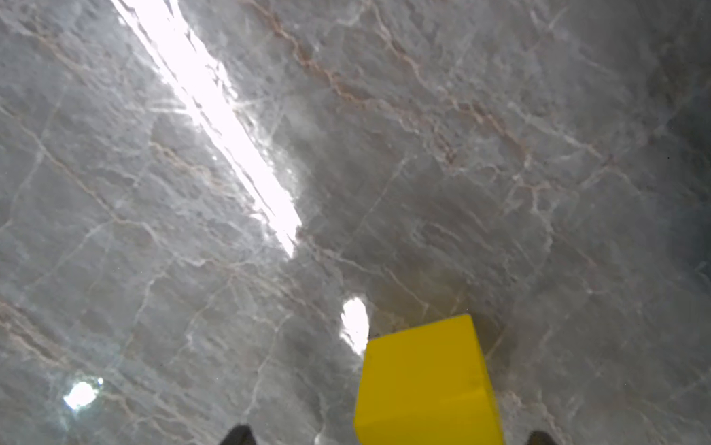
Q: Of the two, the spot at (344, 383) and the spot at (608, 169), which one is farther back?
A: The spot at (344, 383).
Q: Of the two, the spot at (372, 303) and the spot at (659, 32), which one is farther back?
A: The spot at (372, 303).
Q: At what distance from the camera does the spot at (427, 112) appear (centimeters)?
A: 9.1 centimeters.
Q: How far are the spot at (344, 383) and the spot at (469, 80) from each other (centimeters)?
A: 7.2 centimeters.
